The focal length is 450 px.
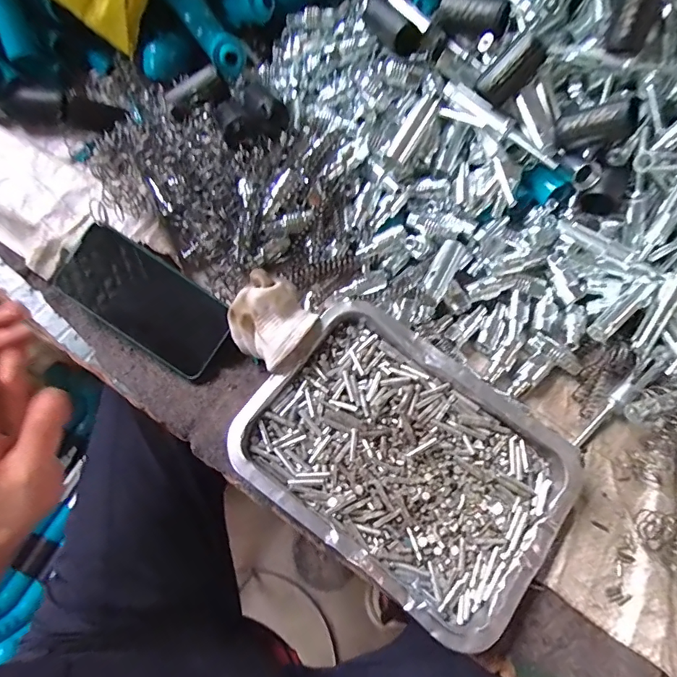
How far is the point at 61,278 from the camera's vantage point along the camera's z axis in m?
0.435

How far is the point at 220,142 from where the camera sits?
0.444 m

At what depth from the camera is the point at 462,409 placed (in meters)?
0.394

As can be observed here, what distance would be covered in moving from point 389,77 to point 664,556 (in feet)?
1.608

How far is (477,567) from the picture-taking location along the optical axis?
13.93 inches

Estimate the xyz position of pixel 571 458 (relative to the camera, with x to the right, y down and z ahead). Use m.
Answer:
(0.190, 0.098, 0.368)

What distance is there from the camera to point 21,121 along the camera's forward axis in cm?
52.0

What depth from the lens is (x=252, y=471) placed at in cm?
36.4

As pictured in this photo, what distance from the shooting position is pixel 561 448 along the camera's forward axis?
0.371 m

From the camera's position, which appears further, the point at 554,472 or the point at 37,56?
the point at 37,56

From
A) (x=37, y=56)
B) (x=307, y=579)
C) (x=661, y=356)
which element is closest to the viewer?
(x=661, y=356)

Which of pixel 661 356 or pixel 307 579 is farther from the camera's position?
pixel 307 579

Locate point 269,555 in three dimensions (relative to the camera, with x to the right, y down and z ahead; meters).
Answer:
(-0.140, 0.441, 0.919)

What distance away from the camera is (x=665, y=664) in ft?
1.114

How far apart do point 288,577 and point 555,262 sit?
79.2cm

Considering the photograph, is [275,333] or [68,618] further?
[68,618]

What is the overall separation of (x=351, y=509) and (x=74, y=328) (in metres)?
0.311

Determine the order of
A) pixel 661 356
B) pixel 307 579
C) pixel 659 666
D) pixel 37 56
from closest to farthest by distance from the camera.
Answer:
pixel 659 666 → pixel 661 356 → pixel 37 56 → pixel 307 579

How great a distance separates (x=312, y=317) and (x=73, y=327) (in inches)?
9.24

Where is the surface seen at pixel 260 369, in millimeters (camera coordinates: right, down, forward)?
(-74, 30, 429)

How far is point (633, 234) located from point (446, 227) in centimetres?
18.4

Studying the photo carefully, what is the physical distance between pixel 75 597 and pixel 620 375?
58.6 centimetres

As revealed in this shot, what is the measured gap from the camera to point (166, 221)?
0.448 metres
